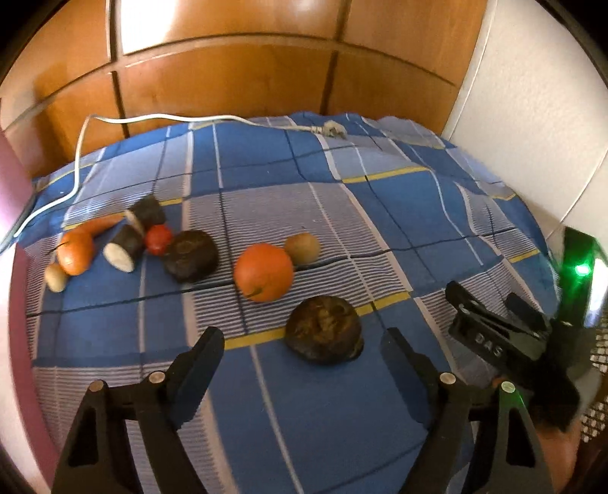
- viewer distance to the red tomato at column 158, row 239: 15.8 centimeters
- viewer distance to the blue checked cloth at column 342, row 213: 22.9 centimeters
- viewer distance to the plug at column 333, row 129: 31.0 centimeters
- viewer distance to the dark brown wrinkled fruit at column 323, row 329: 13.0 centimeters
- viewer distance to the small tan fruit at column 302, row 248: 17.2 centimeters
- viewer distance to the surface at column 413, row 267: 20.1 centimeters
